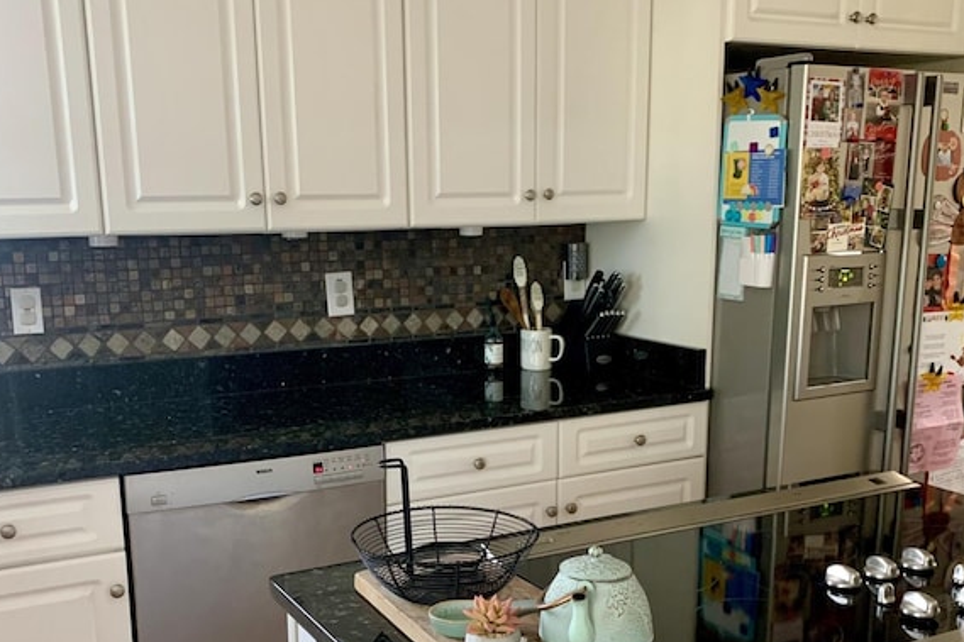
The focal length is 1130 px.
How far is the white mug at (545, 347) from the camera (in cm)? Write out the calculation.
Endpoints: (519, 349), (564, 349)
True size ≈ 13.4 cm
Size in pixels = 564 − 519 = 45 px
Depth = focal length × true size ÷ size in pixels = 1130 × 13.4 ÷ 45 = 336.5 cm
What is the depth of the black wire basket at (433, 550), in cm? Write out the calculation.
Endpoints: (351, 537), (538, 537)
True size ≈ 25.7 cm
Size in pixels = 538 − 351 = 187 px
Depth = focal length × true size ÷ size in pixels = 1130 × 25.7 ÷ 187 = 155.3 cm
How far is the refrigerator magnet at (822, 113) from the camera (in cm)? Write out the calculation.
Endpoints: (825, 79), (823, 149)
True size ≈ 17.7 cm
Size in pixels = √((825 − 823)² + (149 − 79)²) = 70 px
Depth = focal length × true size ÷ size in pixels = 1130 × 17.7 ÷ 70 = 285.7 cm
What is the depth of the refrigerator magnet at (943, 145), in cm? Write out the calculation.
Endpoints: (944, 116), (938, 182)
True size ≈ 17.9 cm
Size in pixels = √((944 − 938)² + (182 − 116)²) = 66 px
Depth = focal length × true size ÷ size in pixels = 1130 × 17.9 ÷ 66 = 306.5 cm
